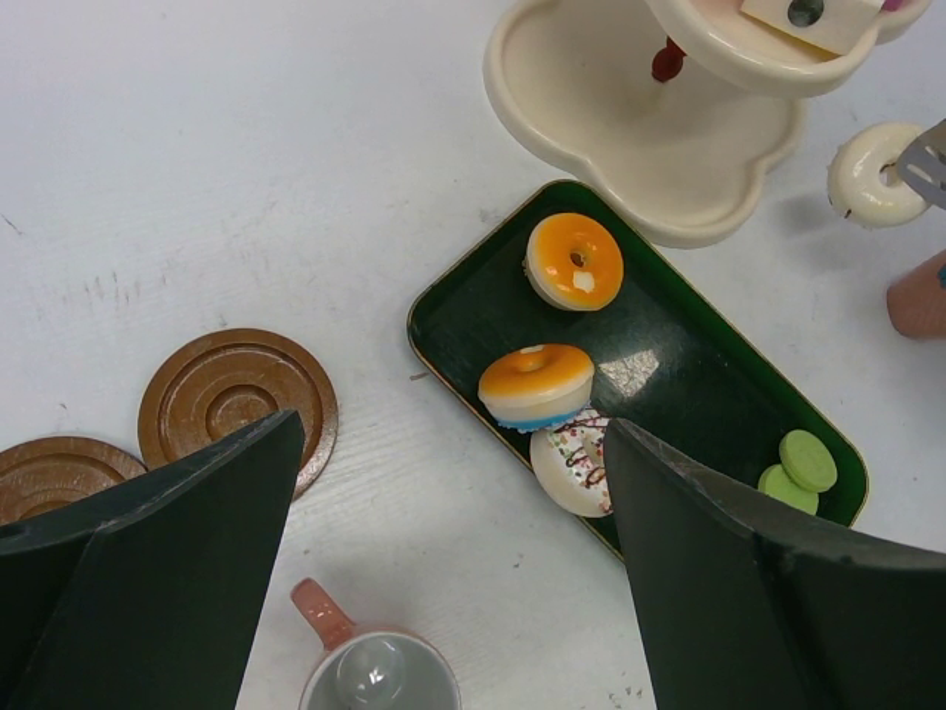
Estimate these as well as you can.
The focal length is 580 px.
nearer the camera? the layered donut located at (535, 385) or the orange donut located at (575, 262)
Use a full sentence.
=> Of the layered donut located at (535, 385) and the orange donut located at (575, 262), the shallower in depth is the layered donut.
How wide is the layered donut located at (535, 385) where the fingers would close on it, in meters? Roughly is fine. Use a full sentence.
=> The true width of the layered donut located at (535, 385) is 0.07 m.
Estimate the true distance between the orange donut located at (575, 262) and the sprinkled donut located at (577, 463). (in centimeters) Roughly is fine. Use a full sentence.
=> The vector from the orange donut located at (575, 262) to the sprinkled donut located at (577, 463) has a length of 14 cm.
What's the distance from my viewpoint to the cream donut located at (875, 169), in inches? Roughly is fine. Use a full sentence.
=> The range from the camera to the cream donut located at (875, 169) is 15 in.
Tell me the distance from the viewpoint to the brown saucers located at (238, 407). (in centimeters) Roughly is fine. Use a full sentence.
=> The z-distance from the camera to the brown saucers located at (238, 407) is 34 cm.
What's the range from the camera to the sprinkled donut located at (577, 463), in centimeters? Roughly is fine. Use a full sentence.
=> From the viewpoint of this photo, the sprinkled donut located at (577, 463) is 33 cm away.
